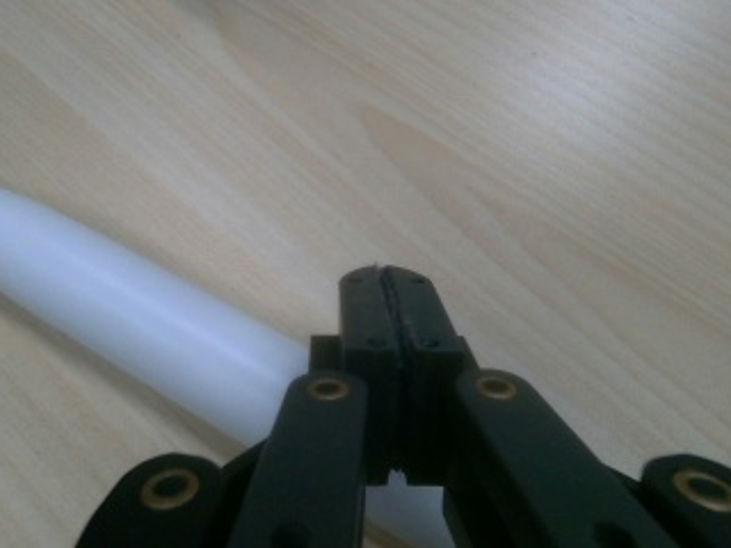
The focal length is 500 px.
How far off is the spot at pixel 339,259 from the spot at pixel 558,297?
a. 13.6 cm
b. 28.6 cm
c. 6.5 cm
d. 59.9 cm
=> c. 6.5 cm
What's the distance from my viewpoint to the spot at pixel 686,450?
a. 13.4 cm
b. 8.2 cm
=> a. 13.4 cm
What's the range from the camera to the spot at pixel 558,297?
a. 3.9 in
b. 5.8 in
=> b. 5.8 in
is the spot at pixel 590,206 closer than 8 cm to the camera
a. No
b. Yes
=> a. No
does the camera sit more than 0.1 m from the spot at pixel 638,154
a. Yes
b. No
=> a. Yes
